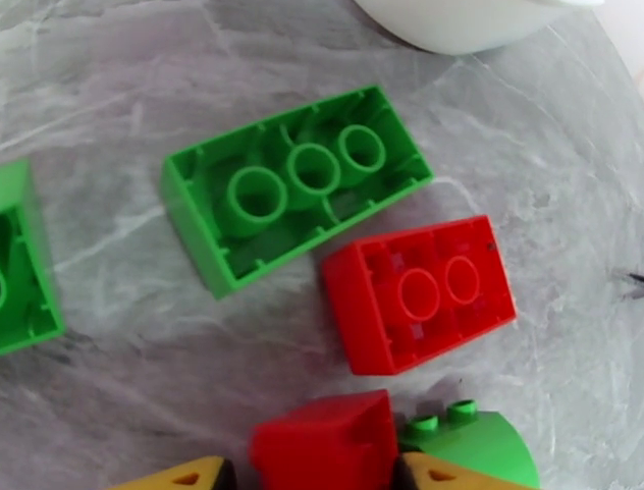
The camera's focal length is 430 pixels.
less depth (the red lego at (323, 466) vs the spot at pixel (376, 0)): The red lego at (323, 466).
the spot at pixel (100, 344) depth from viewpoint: 8.8 centimetres.
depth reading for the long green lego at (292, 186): 9.7 centimetres.
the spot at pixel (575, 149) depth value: 20.3 centimetres.
